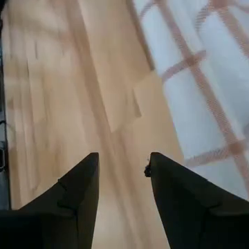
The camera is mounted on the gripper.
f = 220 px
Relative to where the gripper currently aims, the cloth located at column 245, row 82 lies 75 millimeters to the right and 32 millimeters up.
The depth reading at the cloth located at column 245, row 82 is 135 millimeters.
